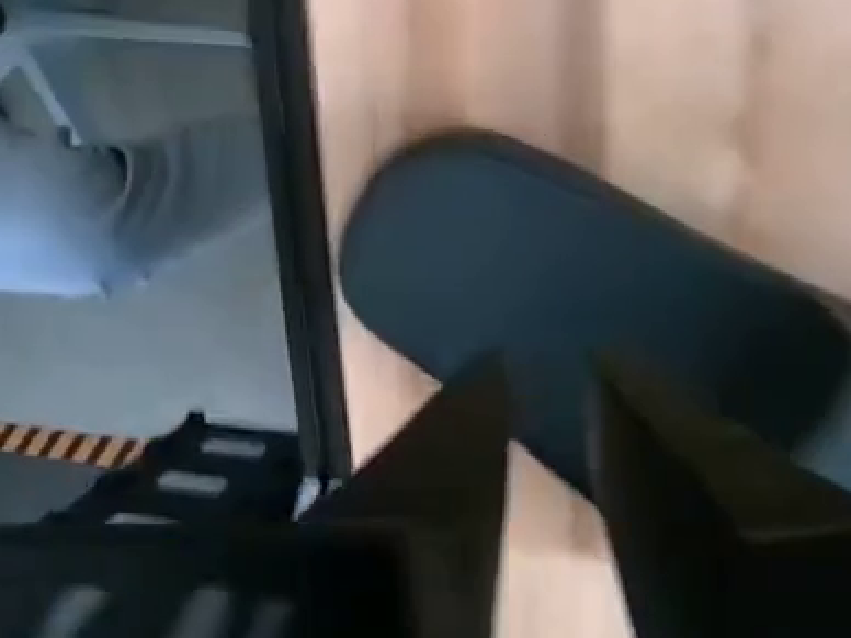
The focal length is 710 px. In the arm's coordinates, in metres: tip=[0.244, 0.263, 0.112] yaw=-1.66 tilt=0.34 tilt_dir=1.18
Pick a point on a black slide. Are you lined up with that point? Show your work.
Black slide: at (509, 259)
Going straight down, the gripper lands at: (636, 236)
Error right in the image ≈ -0.034 m
Error up in the image ≈ -0.009 m
Image right, in the arm's axes = (cos(yaw), sin(yaw)) = (cos(-1.66), sin(-1.66)) = (-0.089, -0.996)
Image up, in the arm's axes = (-sin(yaw), cos(yaw)) = (0.996, -0.089)
Move = error right * image right + error up * image up = -0.034 * (-0.089, -0.996) + (-0.009) * (0.996, -0.089) = (-0.006, 0.035) m
New position = tip + move = (0.244, 0.263) + (-0.006, 0.035) = (0.238, 0.298) m
Distance to move = sqrt((-0.006)^2 + 0.035^2) = 0.036 m
Lined up (within 0.02 m)? 0.036 >= 0.02, so no
